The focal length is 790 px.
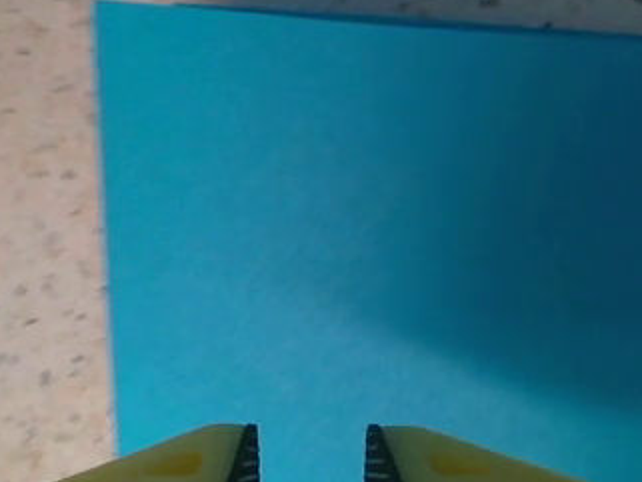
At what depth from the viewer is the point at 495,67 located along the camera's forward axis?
3.99 inches

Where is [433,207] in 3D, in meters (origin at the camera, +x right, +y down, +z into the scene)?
(0.016, -0.005, 0.111)

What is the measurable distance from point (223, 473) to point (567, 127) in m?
0.059

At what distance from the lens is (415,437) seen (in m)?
0.086

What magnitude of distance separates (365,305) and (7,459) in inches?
5.31

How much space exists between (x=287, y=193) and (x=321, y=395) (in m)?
0.035

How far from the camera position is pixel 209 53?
0.120 metres

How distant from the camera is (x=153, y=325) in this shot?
146 millimetres

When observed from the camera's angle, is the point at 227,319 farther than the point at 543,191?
Yes

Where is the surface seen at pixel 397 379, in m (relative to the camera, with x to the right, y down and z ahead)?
(0.012, 0.021, 0.123)

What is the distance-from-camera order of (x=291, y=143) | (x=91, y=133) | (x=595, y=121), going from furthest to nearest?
(x=91, y=133) → (x=291, y=143) → (x=595, y=121)

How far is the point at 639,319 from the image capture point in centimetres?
10.4

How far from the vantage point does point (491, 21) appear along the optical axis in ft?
0.366

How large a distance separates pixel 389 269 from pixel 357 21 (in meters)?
0.038

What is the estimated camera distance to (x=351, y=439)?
0.132 metres

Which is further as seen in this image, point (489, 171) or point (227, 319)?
point (227, 319)

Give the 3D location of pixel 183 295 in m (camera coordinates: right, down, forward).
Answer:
(-0.025, 0.009, 0.140)

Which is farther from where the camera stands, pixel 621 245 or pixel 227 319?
pixel 227 319

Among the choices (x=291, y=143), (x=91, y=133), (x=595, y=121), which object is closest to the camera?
(x=595, y=121)

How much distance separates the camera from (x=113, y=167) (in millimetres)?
136

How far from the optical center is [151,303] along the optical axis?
5.70 inches

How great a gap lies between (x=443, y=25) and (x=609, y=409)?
5.9 cm

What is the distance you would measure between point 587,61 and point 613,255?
2.5cm
